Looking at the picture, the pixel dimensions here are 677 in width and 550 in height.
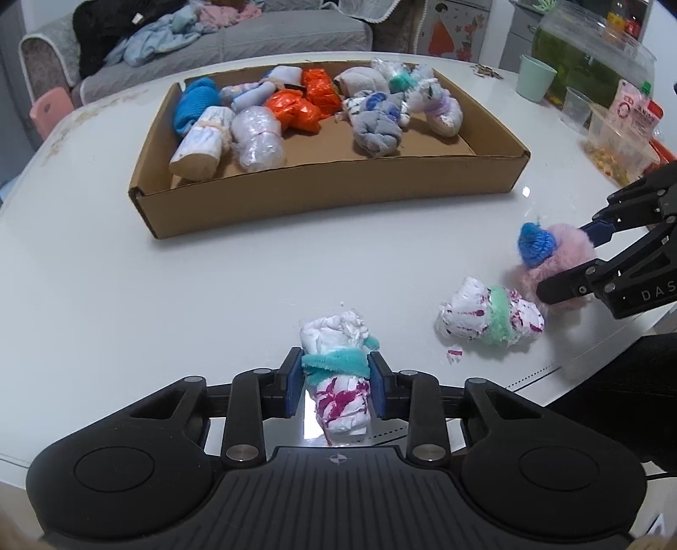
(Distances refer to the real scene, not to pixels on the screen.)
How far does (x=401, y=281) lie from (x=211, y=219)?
137 mm

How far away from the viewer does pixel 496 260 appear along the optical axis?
208 mm

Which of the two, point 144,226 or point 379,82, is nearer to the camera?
point 144,226

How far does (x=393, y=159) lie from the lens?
19.5cm

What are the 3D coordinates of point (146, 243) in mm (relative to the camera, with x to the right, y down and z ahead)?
(-145, -20, 200)

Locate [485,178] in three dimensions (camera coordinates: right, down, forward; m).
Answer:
(0.123, -0.075, 0.229)

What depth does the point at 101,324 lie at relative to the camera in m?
0.160

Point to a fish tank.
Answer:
(592,54)

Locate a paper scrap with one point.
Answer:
(455,353)

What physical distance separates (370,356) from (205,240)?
14.7cm

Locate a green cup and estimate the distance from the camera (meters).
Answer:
(535,78), 0.403 meters

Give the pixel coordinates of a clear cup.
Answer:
(575, 109)

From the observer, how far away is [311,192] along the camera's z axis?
0.205 meters

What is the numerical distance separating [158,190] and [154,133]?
0.053 metres

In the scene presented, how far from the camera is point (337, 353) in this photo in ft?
0.404

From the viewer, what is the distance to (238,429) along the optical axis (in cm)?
6.4

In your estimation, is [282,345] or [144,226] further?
[144,226]

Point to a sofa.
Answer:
(254, 38)

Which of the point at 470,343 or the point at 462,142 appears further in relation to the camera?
the point at 462,142

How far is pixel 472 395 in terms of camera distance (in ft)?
0.256

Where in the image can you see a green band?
[491,317]

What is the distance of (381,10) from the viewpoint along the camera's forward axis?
2.628ft

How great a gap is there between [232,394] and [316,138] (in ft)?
0.833
